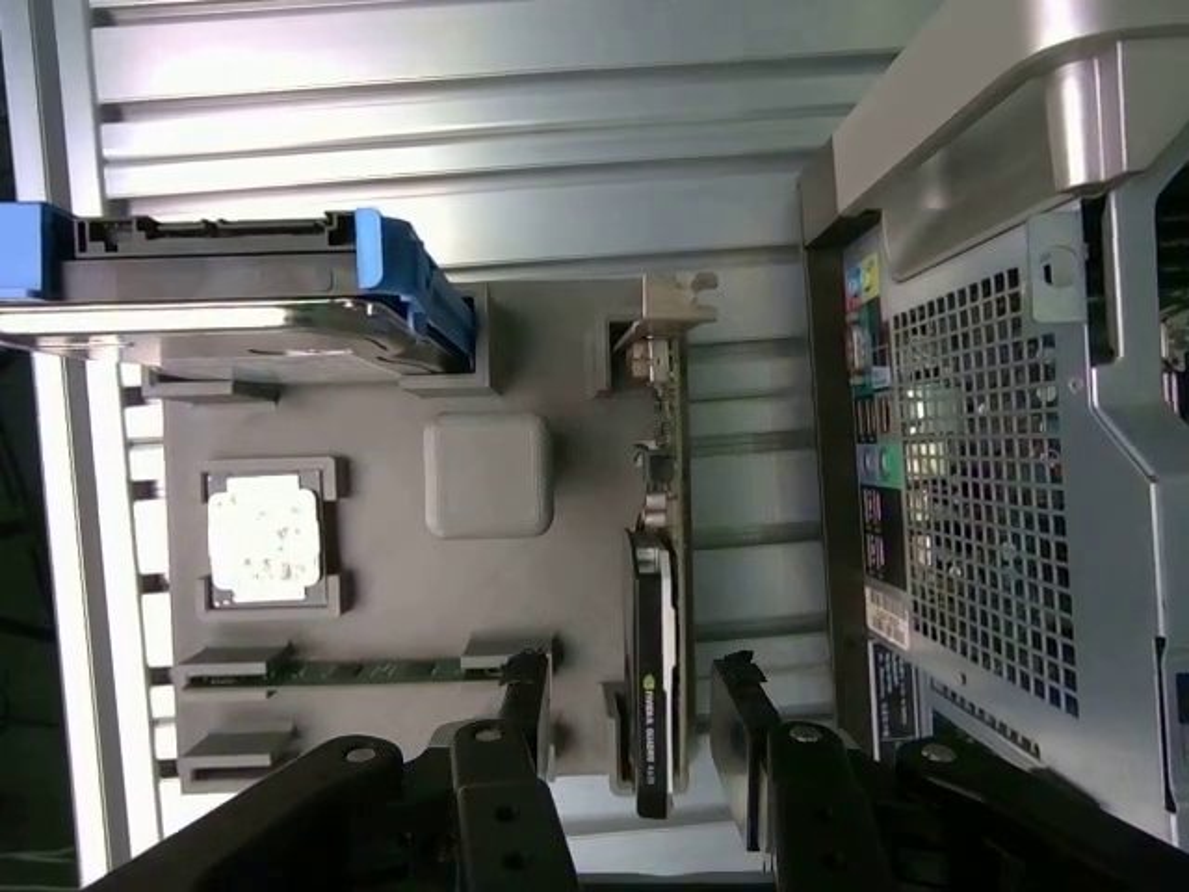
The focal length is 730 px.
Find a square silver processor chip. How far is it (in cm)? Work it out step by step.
Position in the image: (262, 524)
Opposite edges: (265, 476), (265, 603)
Apparent size = 603 − 476 = 127 px
Real size ≈ 5.0 cm
Distance from the camera = focal length × real size ÷ apparent size = 730 × 5.0 ÷ 127 = 28.7 cm
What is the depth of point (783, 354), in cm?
31.1
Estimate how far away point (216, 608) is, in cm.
29.2
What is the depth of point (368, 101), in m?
0.308
